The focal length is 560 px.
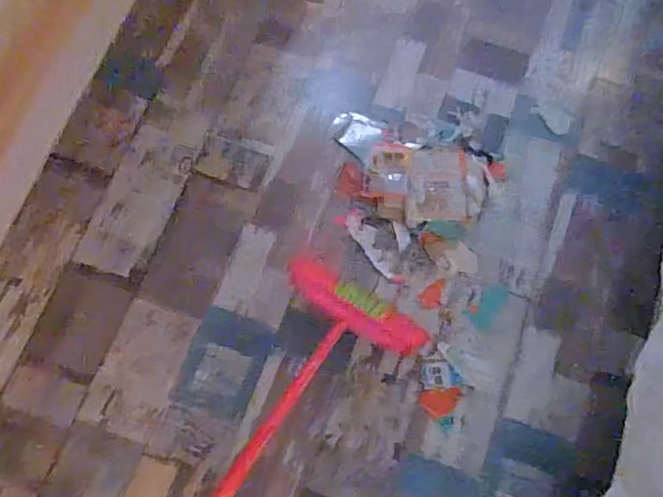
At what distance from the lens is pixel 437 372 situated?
126.9cm

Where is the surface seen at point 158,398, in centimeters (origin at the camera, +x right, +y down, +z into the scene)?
(-40.0, 34.9, 128.9)

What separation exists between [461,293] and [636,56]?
2.541ft

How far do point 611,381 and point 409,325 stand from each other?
1.405ft

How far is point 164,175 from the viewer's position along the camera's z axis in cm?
141.9

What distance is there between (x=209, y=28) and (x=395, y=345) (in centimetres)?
100.6

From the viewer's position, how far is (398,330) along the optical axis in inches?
50.59

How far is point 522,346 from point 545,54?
2.629 ft

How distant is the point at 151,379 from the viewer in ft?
4.250

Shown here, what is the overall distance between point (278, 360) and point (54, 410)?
20.60 inches

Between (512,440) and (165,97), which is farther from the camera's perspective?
(165,97)

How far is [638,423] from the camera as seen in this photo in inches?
40.56

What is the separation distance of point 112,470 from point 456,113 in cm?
120.2

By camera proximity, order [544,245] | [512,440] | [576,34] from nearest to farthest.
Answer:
[512,440]
[544,245]
[576,34]

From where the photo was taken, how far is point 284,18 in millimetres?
1552

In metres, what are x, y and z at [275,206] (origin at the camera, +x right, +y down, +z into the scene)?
(-0.139, -0.105, 1.379)

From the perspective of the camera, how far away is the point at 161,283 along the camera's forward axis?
1367 millimetres

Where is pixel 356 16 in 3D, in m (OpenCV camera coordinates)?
(0.071, -0.649, 1.551)

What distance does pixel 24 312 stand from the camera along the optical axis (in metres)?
1.334

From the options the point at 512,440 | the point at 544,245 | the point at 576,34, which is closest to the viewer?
the point at 512,440

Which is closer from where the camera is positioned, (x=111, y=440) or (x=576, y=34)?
(x=111, y=440)

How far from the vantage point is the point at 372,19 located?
1.549 m
